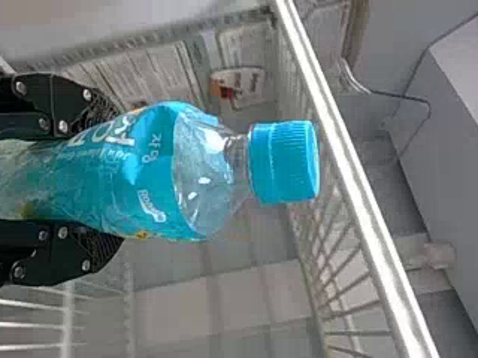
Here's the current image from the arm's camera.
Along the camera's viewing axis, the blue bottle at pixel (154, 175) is 11.2 cm out.
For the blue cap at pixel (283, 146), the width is 2.5 cm.
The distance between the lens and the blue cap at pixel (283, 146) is 11.4 cm.
